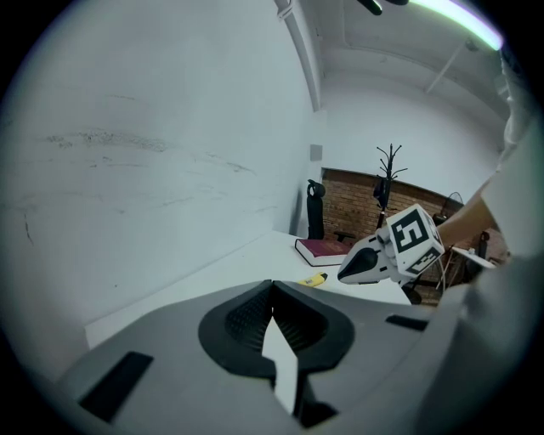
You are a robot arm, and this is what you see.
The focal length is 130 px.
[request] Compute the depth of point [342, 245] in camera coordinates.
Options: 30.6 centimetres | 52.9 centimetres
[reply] 52.9 centimetres
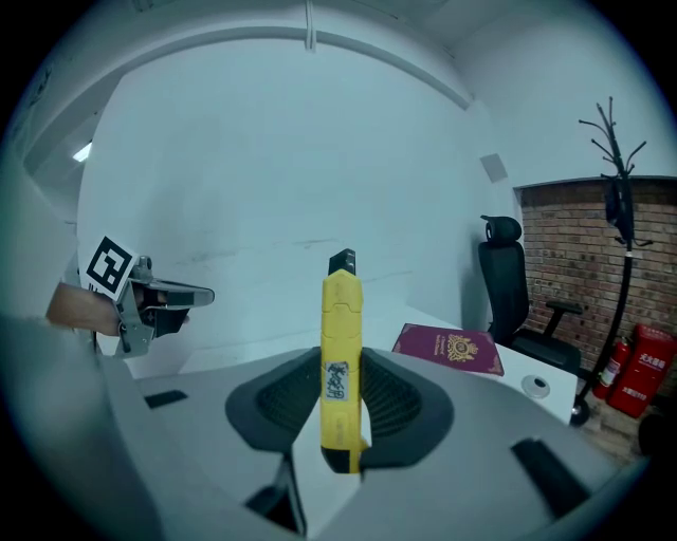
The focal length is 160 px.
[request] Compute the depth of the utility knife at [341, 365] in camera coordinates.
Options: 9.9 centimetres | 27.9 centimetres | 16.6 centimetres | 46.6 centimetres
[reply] 9.9 centimetres
